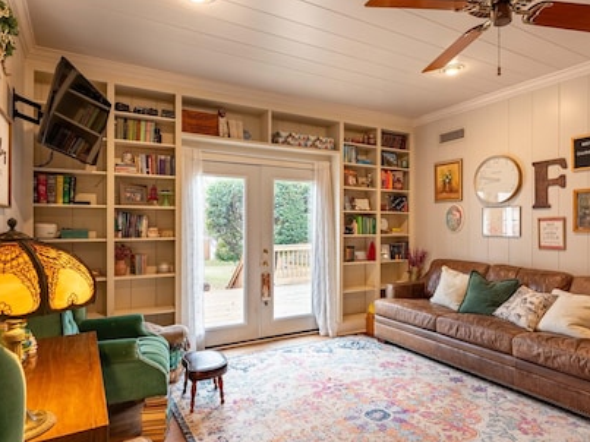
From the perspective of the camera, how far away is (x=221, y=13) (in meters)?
2.52

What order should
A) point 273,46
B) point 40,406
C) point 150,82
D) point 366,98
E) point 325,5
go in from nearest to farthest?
point 40,406
point 325,5
point 273,46
point 150,82
point 366,98

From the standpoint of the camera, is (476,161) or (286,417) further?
(476,161)

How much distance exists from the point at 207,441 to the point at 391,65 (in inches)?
123

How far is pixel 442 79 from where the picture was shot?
144 inches

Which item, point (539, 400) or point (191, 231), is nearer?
point (539, 400)

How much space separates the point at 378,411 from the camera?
8.56 feet

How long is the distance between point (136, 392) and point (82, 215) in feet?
6.90

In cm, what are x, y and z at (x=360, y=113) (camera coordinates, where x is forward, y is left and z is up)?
(470, -80, 130)

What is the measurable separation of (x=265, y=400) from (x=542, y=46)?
11.1ft

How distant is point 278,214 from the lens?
432cm

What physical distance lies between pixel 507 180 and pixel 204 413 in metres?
3.53

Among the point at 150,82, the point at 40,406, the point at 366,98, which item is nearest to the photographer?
the point at 40,406

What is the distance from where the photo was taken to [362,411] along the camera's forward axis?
2610 mm

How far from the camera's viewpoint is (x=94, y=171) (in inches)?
130

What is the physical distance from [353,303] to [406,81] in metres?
2.72

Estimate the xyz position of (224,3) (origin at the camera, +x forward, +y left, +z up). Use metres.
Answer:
(2.40, 0.43, 1.33)

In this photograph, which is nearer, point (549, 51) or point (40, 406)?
point (40, 406)

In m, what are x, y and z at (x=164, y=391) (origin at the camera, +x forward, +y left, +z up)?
(1.97, 0.67, -0.87)

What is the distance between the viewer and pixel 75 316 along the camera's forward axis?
2.53m

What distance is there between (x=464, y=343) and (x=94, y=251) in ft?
10.9

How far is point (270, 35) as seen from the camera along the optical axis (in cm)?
281

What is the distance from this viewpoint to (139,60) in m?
3.29
